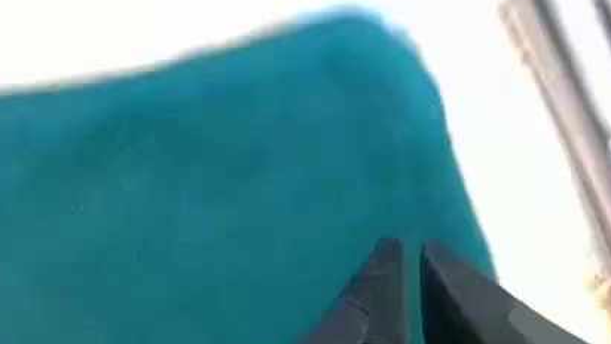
Q1. What distance is the point at column 11, row 303 from the camera at? I need it in centimetres. Reply in plain English.
A1. The point at column 11, row 303 is at a depth of 12.9 cm.

Q2. In the actual world, the point at column 595, row 227 is how far from the point at column 397, row 90? I need it in centimetres. Reply in plain English.
A2. Taking depth into account, the point at column 595, row 227 and the point at column 397, row 90 are 18.5 cm apart.

Q3. Tell me whether the point at column 537, row 285 is closer to the camera than the point at column 24, row 310.
A3. No.

